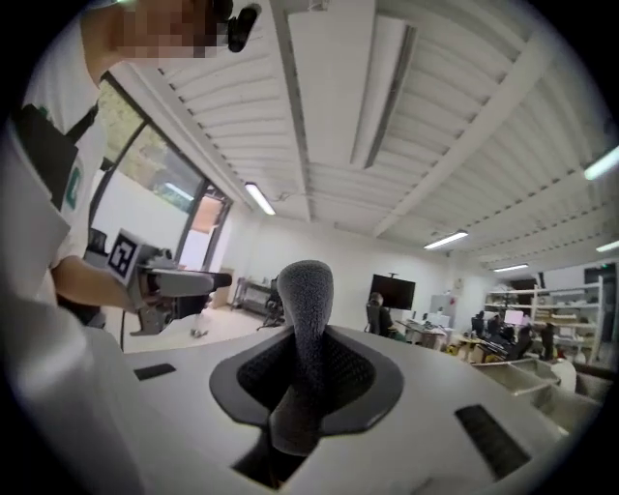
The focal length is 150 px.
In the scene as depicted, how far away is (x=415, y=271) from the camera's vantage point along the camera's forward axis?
3611mm

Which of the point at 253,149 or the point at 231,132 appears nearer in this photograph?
the point at 231,132

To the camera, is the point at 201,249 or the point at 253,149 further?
the point at 201,249

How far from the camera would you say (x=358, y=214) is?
10.614 ft

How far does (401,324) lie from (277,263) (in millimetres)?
3475

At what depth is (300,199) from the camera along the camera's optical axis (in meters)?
3.08

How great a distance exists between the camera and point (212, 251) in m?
3.07

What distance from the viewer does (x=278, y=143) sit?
5.822 feet

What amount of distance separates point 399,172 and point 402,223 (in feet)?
5.34

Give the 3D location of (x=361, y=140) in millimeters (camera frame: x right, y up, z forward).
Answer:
(467, 1048, 1164)

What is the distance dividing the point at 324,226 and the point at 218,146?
303.8cm

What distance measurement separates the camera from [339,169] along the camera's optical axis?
204.5 centimetres

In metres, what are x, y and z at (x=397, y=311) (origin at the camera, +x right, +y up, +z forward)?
(2.282, -1.681, 3.435)

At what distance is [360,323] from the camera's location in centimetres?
336.3

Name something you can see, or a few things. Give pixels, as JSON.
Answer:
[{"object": "cloth", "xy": [306, 301]}]

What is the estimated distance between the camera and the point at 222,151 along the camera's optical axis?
2.04 metres

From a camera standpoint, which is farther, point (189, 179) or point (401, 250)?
point (401, 250)

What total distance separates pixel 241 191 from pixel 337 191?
2.19m
